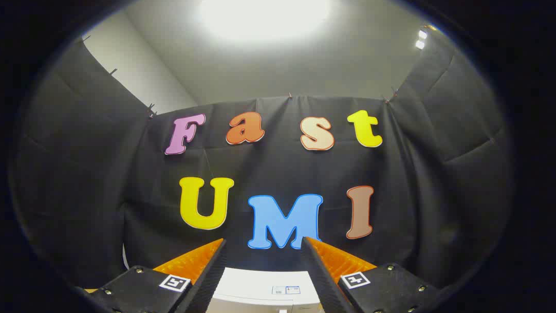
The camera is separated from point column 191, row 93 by 82.8 in.
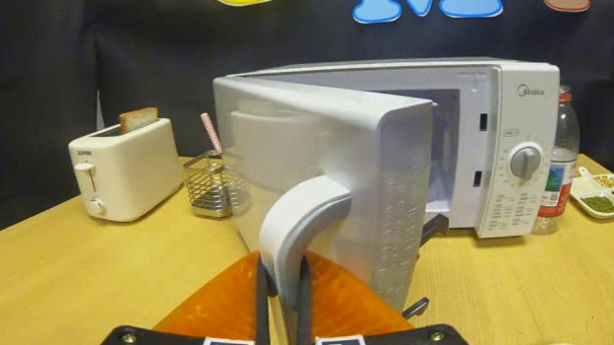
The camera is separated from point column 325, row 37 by 26.0 in.
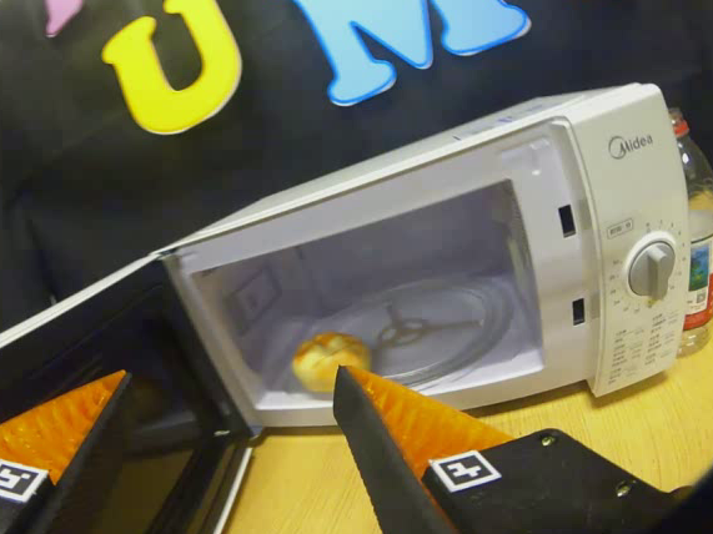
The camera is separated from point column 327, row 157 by 23.9 in.
